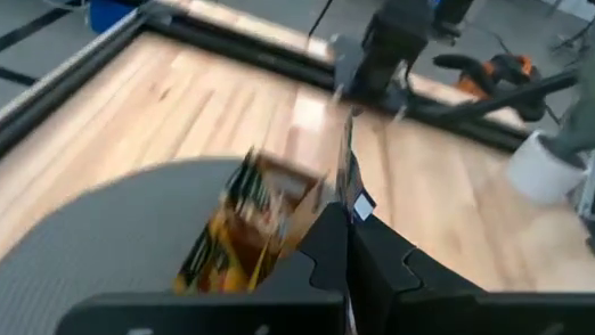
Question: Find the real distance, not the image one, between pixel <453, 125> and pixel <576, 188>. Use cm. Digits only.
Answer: 22.0

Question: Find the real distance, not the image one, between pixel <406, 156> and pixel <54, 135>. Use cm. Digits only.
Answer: 43.4

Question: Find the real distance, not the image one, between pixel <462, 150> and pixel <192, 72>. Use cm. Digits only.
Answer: 43.8

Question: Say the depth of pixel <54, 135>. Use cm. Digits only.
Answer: 37.5

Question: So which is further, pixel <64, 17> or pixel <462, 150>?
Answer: pixel <64, 17>

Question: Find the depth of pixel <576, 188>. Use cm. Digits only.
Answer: 58.0

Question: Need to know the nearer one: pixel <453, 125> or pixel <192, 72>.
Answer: pixel <192, 72>

